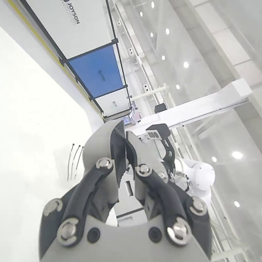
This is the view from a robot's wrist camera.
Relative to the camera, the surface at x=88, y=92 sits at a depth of 3.2 m.
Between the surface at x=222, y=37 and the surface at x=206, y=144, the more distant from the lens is the surface at x=206, y=144.
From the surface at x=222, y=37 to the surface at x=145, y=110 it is 3.0 m.
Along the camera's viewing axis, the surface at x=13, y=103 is 0.3 m out.
